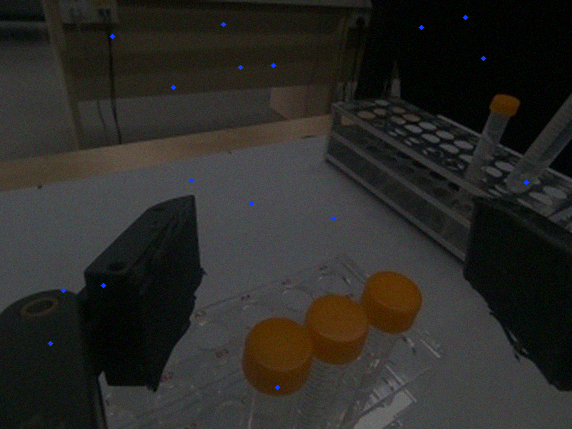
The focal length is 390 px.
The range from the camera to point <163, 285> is 7.6 centimeters.
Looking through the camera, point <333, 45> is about 177.7 centimeters away.
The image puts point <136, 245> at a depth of 7.3 centimeters.
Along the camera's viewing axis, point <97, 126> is 165.6 centimeters out.
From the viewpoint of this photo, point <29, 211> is 34.0 centimeters away.
